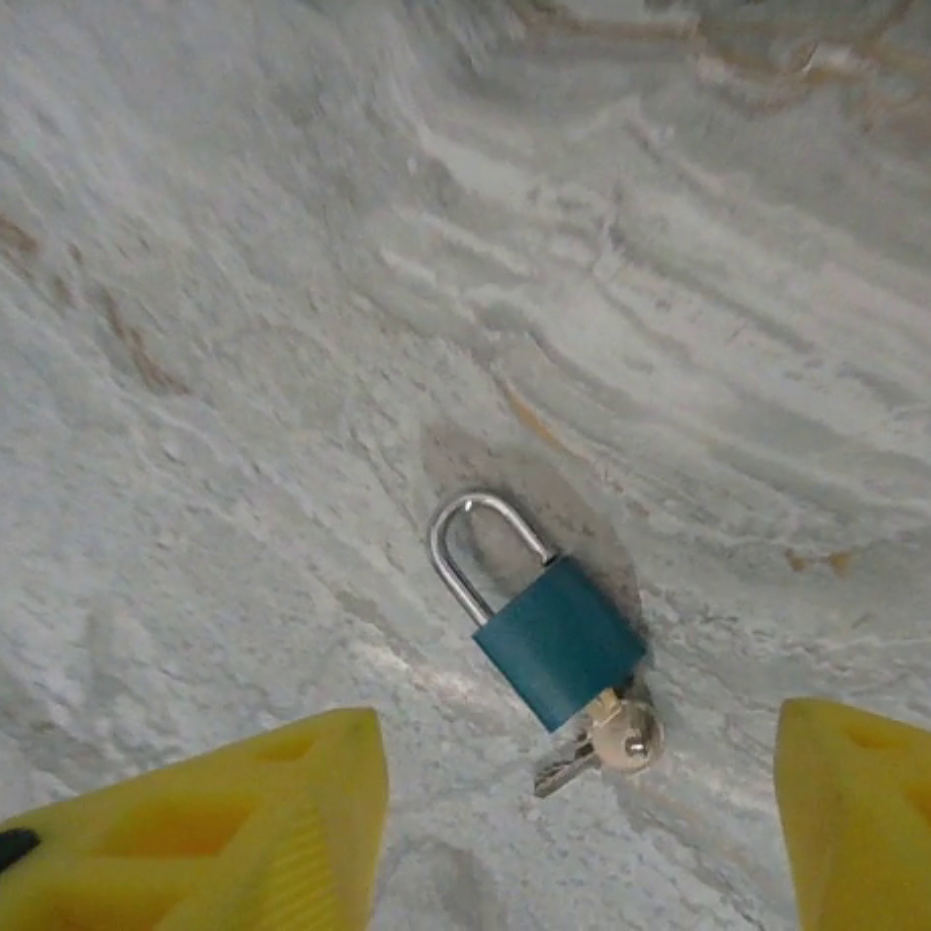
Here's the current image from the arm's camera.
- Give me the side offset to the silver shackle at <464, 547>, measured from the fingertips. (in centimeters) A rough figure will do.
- 2 cm left, approximately.
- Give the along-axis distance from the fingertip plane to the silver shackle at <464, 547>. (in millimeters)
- 71 mm from the fingertips.
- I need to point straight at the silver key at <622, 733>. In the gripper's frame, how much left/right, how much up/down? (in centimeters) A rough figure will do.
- You'd move 1 cm right and 5 cm down.
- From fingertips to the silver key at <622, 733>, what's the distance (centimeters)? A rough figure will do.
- 7 cm in a straight line.
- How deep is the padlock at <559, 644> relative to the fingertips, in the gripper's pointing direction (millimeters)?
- Roughly 49 mm ahead of the tips.
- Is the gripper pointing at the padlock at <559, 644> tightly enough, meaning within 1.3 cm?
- Nope
